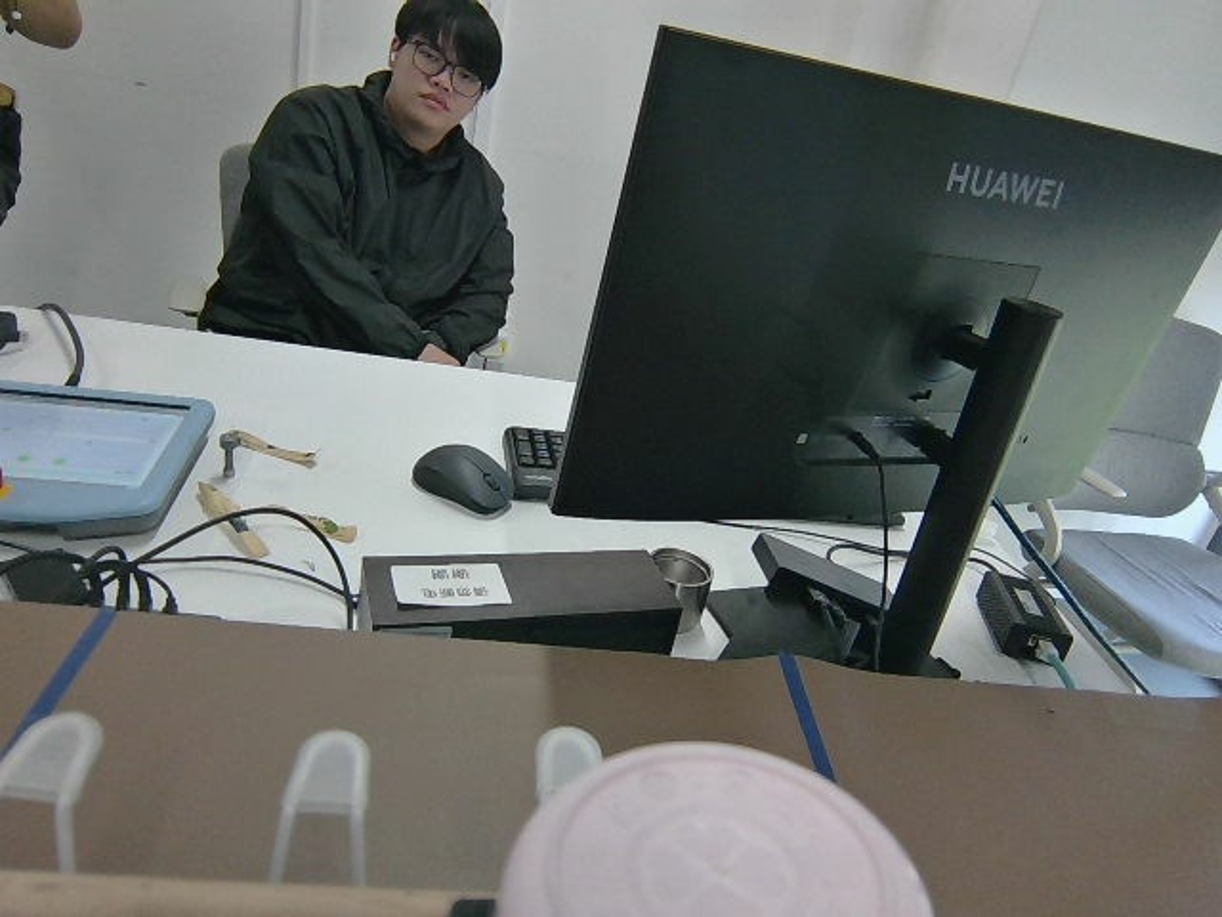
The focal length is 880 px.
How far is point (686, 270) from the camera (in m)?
0.537
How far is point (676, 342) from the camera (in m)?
0.563
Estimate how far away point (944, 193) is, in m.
0.572
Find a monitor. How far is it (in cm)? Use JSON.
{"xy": [821, 218], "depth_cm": 54.9}
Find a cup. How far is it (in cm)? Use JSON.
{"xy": [690, 574], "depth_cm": 76.1}
